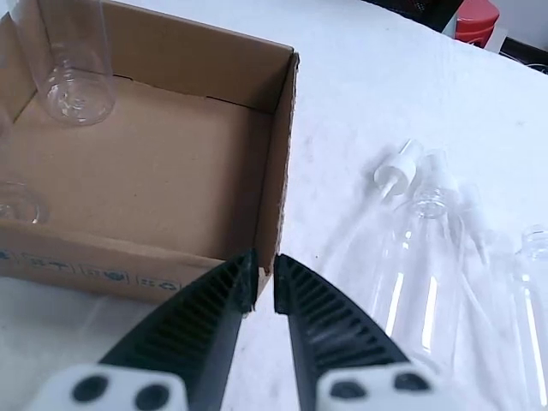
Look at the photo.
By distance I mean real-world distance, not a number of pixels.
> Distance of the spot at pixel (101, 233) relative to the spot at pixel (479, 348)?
24.3 centimeters.
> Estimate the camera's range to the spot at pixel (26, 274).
19.8 centimeters.
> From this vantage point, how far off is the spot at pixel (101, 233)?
24.0 centimeters.
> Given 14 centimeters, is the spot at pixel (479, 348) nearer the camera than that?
Nope.
